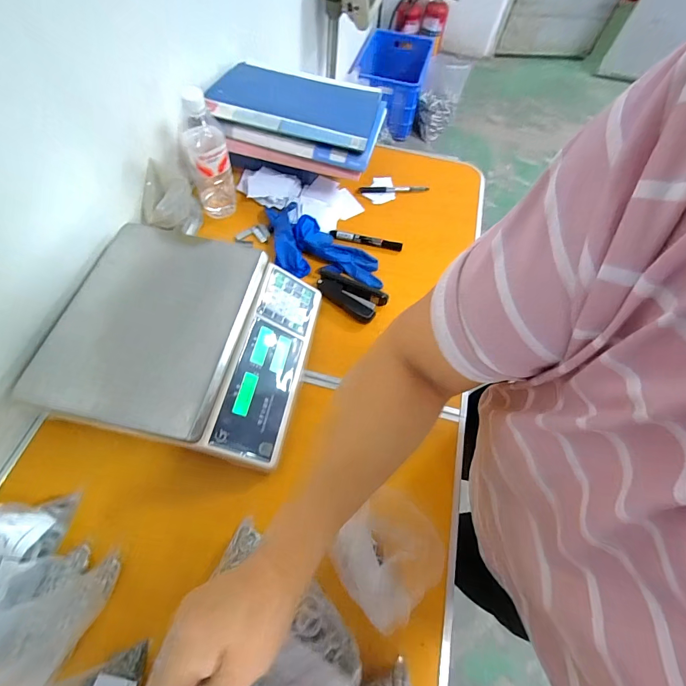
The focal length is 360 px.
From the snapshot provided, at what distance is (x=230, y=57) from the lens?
1.121m

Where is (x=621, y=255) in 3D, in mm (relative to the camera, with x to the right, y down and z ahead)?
(106, -34, 138)

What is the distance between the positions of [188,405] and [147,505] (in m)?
0.158

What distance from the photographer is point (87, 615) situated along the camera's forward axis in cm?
38.2

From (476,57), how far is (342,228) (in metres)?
1.645

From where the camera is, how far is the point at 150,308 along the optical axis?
0.451m

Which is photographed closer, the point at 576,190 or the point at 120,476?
the point at 576,190

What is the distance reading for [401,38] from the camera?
4.852ft

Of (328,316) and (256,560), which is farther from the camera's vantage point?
(328,316)

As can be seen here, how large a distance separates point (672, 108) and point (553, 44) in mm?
2046

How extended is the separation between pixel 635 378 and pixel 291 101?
76.9 cm

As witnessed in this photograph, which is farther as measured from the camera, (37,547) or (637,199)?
(37,547)

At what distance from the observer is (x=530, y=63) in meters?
1.628

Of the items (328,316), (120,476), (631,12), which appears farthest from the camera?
(631,12)

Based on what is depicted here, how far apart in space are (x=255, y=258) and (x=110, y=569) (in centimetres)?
42.5

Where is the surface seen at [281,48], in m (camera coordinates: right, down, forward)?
(-0.198, -0.929, 1.103)

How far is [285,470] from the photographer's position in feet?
1.589

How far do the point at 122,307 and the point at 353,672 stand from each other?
0.462 meters

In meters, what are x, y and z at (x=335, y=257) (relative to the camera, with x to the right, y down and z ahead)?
(-0.016, -0.152, 0.632)

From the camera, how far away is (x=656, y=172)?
128 millimetres

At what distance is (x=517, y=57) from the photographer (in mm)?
1625

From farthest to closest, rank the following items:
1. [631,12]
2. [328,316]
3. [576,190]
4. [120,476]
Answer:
[631,12] > [328,316] > [120,476] > [576,190]

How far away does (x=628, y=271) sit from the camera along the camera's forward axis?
13.8 cm
